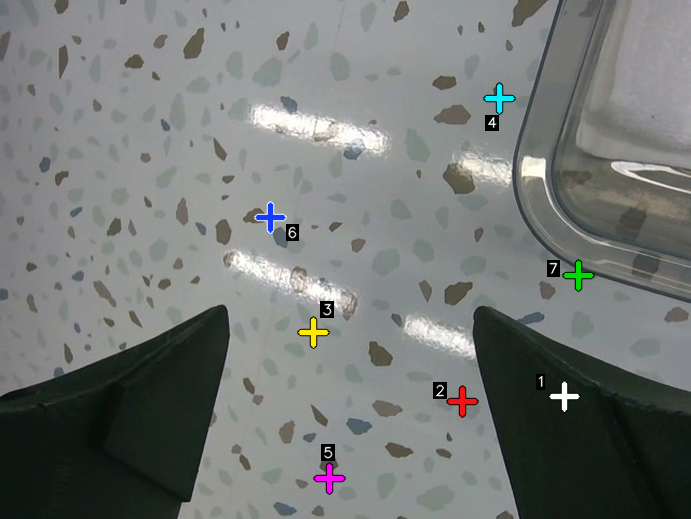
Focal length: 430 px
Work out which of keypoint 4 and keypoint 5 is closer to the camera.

Keypoint 4 is closest.

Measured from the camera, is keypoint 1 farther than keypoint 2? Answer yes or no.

no

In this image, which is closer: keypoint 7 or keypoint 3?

Keypoint 7 is closest.

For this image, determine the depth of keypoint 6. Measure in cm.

Estimated at 30.7 cm.

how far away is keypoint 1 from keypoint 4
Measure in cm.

My estimate is 20.8 cm.

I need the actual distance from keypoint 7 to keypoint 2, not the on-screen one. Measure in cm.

It comes to 10.7 cm.

